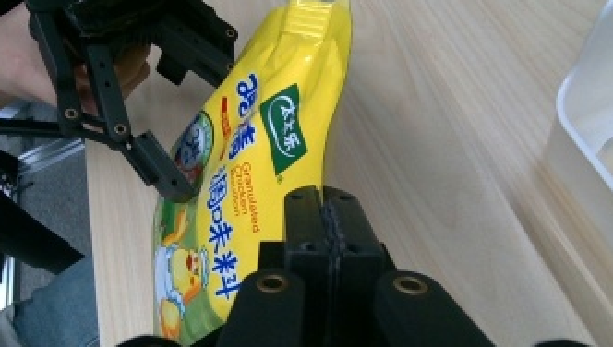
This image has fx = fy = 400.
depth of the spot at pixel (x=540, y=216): 8.5 in
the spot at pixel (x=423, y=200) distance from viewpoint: 9.3 in
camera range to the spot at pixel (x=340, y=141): 10.6 in
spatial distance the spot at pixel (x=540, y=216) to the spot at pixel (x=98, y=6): 9.8 in
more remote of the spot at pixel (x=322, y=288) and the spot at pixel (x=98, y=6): the spot at pixel (x=98, y=6)
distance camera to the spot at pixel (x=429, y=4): 11.6 in
